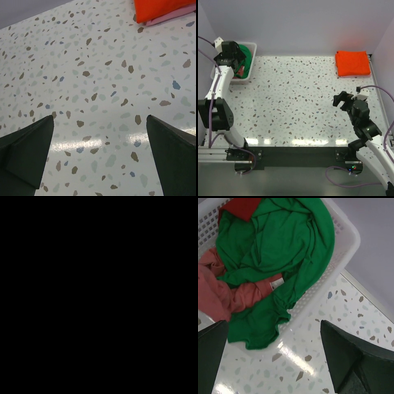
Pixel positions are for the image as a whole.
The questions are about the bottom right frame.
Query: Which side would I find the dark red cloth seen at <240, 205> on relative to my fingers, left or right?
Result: left
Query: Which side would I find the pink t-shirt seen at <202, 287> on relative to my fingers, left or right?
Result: left
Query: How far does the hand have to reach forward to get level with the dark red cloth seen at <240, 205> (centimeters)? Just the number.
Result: 23.6
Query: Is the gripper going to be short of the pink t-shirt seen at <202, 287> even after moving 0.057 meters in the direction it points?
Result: yes
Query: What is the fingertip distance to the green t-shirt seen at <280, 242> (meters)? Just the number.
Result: 0.190
